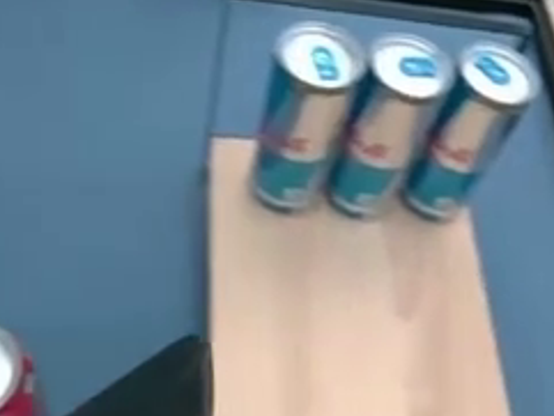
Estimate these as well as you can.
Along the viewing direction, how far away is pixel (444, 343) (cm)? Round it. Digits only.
50
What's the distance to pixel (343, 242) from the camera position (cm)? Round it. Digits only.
54
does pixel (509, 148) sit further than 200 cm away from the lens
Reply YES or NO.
NO
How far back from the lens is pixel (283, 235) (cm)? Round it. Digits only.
53
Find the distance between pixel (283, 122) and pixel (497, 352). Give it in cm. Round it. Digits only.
25
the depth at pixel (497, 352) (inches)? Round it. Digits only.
22
